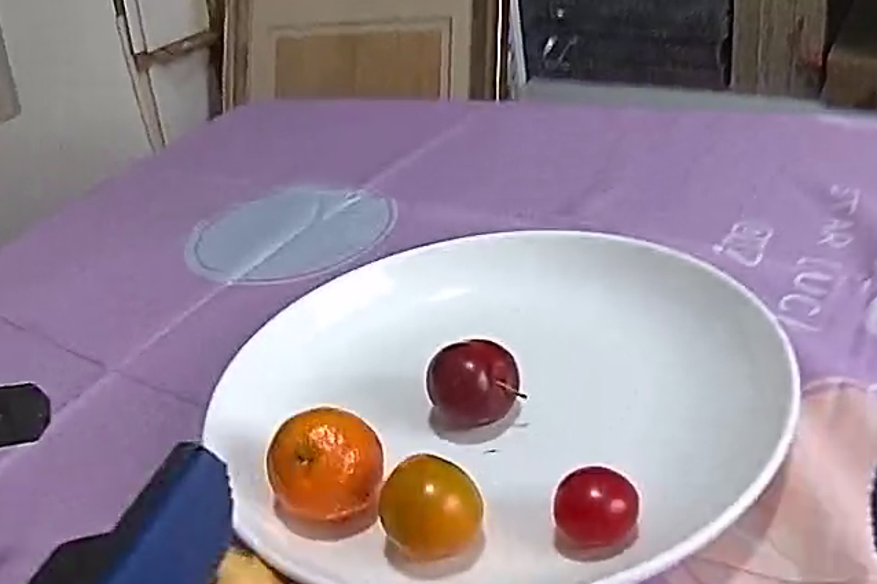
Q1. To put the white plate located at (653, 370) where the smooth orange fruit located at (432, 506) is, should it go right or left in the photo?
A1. Left.

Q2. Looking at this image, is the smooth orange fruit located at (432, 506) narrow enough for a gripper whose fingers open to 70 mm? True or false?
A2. True.

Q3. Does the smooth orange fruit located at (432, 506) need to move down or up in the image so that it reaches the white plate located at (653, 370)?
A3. Up.

